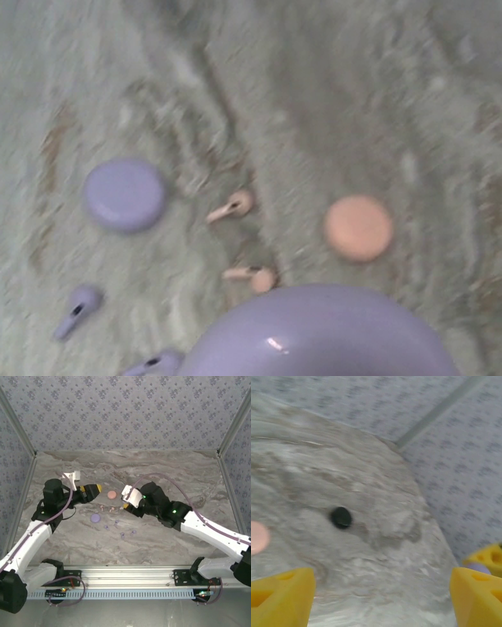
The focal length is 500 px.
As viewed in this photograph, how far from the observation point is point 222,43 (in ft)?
1.402

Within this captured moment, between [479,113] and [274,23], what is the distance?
208mm

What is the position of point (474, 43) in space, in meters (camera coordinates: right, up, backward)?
(0.234, 0.153, -0.509)

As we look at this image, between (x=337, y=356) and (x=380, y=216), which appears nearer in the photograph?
(x=337, y=356)

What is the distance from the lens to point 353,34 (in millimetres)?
471

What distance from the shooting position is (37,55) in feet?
1.256

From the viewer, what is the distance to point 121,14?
16.51 inches

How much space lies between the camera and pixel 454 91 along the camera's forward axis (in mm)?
465

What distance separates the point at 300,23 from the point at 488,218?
0.240 meters

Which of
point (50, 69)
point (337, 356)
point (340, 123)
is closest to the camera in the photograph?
point (337, 356)

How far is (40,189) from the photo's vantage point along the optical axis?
0.333 m

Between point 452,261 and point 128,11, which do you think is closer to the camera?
point 452,261

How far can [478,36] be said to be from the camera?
51.5 centimetres

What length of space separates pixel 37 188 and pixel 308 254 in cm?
18.0

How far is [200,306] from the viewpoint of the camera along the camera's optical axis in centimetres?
31.5

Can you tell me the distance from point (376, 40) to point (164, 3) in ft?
0.633

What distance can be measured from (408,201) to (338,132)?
8.0 cm

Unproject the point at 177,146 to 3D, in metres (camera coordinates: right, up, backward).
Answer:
(-0.051, 0.029, -0.370)

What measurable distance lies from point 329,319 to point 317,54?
400 millimetres

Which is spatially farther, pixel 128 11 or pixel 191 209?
pixel 128 11

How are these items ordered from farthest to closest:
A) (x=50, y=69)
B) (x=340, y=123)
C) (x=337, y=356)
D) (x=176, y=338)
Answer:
(x=340, y=123)
(x=50, y=69)
(x=176, y=338)
(x=337, y=356)

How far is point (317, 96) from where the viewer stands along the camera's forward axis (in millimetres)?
423

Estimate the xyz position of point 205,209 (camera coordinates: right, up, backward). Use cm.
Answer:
(-3.0, -1.5, -35.0)
